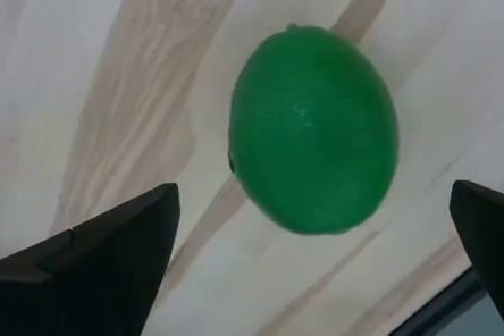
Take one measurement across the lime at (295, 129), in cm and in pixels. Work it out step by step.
Actual size: about 6.6 cm
Opposite edges: (228, 129), (397, 129)
Apparent size = 397 - 228 = 169 px
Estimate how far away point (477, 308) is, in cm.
22.5
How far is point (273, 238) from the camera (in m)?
0.23
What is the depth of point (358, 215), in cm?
14.2
